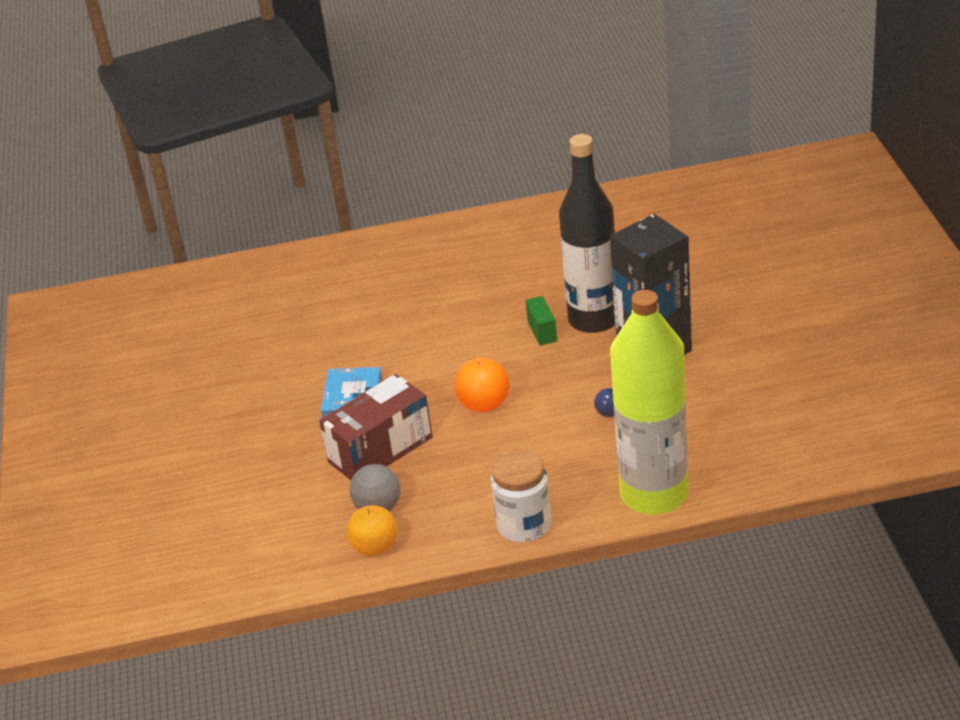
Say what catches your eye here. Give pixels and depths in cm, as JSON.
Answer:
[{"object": "jar", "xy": [521, 496], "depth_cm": 214.0}]

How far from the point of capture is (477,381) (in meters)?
2.354

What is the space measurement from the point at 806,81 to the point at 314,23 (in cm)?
125.8

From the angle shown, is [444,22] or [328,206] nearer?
[328,206]

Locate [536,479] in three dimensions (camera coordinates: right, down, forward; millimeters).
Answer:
(69, 146, 2137)

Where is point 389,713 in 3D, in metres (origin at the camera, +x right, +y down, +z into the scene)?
(-0.155, 0.604, 2.986)

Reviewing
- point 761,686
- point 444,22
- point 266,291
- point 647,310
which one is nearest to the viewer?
point 647,310

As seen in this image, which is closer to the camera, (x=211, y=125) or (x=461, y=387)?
(x=461, y=387)

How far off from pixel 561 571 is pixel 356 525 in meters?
1.092

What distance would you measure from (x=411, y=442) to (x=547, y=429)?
184 mm

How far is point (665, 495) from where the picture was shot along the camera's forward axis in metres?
2.193

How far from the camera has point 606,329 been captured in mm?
2511

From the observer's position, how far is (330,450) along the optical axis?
2.320 meters

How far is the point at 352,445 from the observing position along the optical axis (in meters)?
2.267

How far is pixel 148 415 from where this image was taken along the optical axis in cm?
246.5

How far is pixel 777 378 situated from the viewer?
2.393 meters

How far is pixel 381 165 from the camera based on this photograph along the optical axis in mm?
4346

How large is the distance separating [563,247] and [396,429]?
36.3 cm
